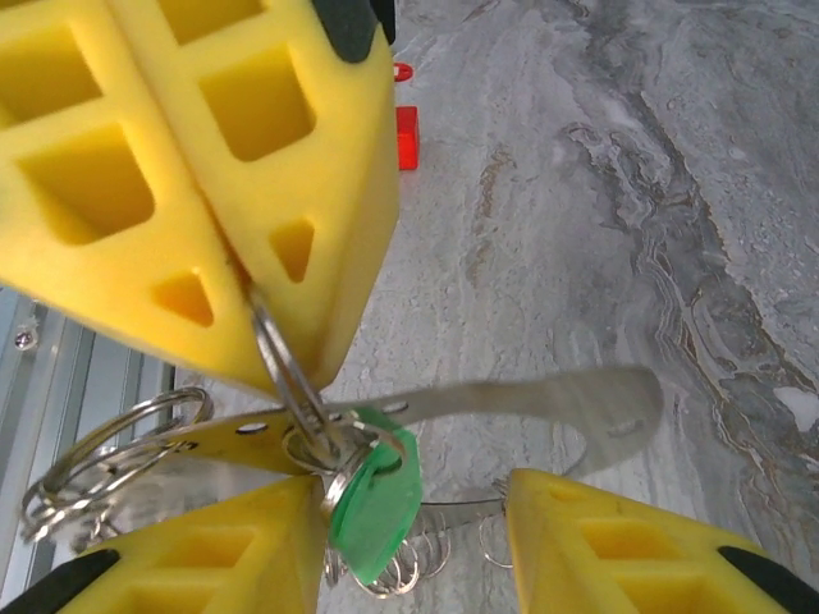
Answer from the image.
range to the green tag at (376, 511): 10 centimeters.
